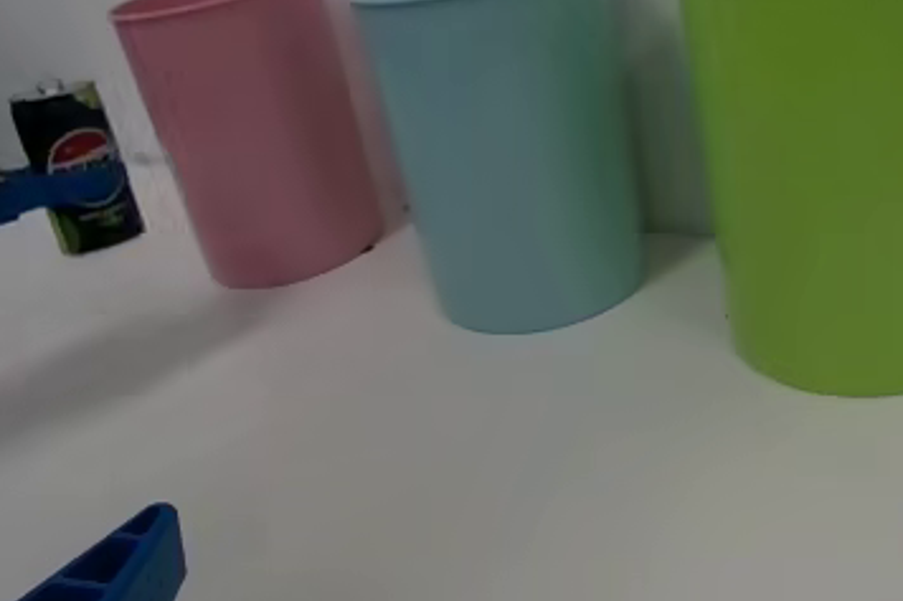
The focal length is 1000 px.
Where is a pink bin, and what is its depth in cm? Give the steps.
Location: (249, 117)
Edges: (166, 153), (352, 102)
Size in pixels = √((352 - 166)² + (153 - 102)²) = 193 px
True size ≈ 14.6 cm
Depth = focal length × true size / size in pixels = 1000 × 14.6 / 193 = 75.6 cm
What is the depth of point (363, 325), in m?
0.693
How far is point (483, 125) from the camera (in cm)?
56.4
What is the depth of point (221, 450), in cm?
58.6
